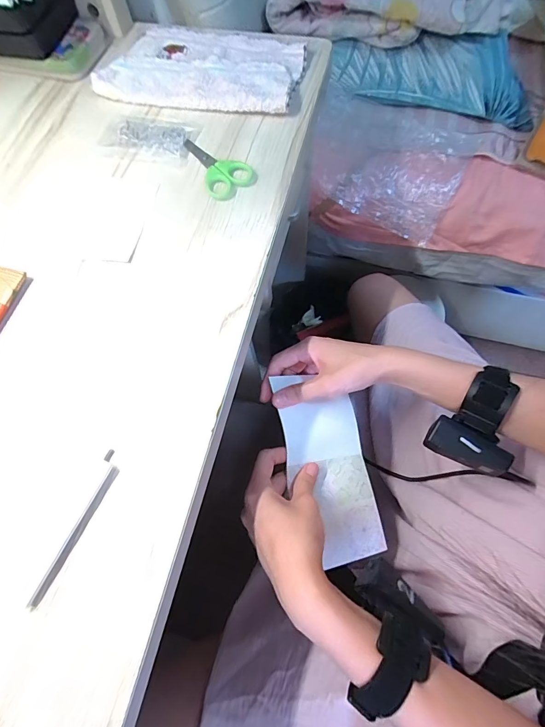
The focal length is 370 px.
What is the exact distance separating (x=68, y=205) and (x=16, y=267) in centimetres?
8.4

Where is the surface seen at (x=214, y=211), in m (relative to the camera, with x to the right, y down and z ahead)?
(-0.057, -0.149, 0.360)

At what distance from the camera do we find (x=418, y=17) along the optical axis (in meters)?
0.619

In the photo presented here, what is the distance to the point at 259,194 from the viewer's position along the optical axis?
14.20 inches

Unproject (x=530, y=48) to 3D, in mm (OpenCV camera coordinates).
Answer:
(556, -680, 794)

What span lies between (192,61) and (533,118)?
2.138 ft

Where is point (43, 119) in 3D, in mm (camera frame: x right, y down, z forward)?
(-263, -281, 423)

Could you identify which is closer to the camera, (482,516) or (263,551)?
(263,551)

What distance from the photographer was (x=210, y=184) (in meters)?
0.364

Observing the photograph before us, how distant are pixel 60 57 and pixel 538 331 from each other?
1.142m

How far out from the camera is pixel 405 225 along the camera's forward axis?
0.663 meters

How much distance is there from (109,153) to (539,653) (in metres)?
0.594

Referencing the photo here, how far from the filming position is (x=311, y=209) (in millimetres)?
704

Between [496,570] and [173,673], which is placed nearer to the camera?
[496,570]

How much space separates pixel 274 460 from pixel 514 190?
632 mm

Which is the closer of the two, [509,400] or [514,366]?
[509,400]

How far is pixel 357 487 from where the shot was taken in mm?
399

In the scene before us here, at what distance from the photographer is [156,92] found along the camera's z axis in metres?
0.420

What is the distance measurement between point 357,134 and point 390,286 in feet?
0.953

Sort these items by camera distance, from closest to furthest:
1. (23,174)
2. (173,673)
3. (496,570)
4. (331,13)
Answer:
1. (496,570)
2. (23,174)
3. (173,673)
4. (331,13)

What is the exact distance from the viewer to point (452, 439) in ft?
1.117

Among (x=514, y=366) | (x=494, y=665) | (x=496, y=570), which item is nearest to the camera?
(x=494, y=665)

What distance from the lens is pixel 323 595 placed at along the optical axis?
0.264m
